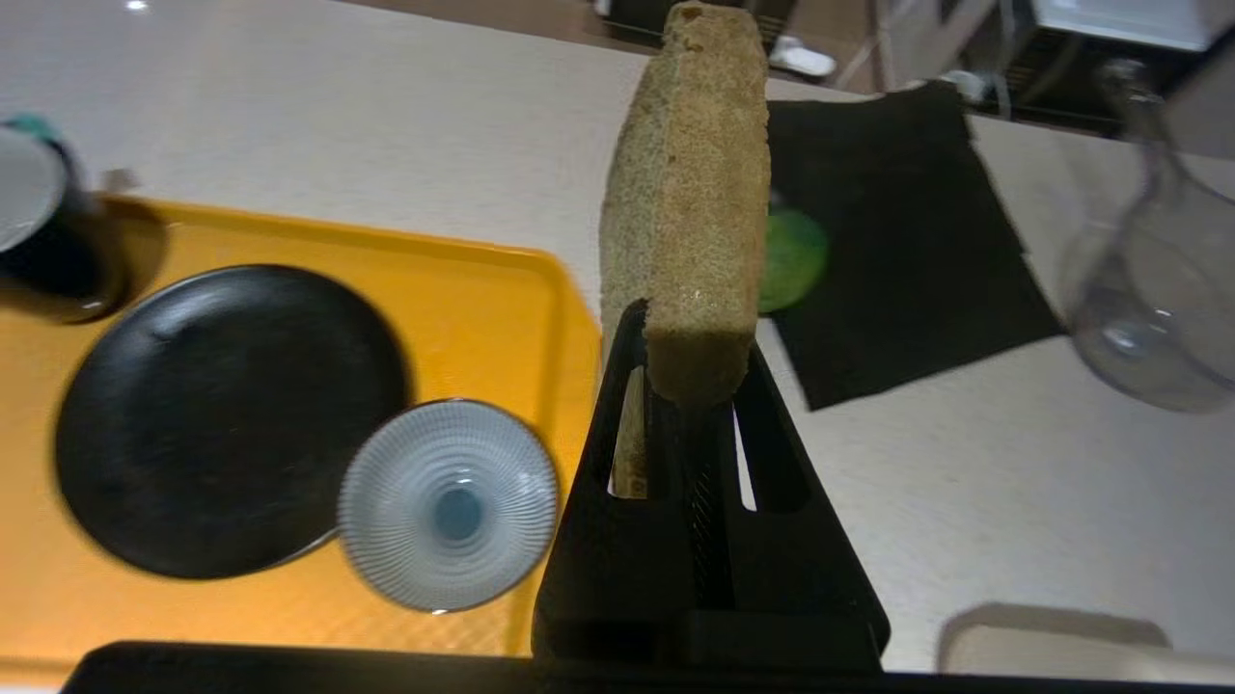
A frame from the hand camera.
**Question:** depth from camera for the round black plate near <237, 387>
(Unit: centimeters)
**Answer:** 40cm

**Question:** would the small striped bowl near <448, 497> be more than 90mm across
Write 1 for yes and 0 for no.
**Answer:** 1

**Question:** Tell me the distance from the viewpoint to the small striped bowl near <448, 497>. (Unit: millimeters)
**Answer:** 390mm

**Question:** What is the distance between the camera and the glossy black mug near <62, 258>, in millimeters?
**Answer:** 352mm

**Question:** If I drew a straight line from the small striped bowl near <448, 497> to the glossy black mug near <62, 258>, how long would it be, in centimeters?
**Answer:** 26cm

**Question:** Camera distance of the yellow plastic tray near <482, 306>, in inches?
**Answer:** 18in

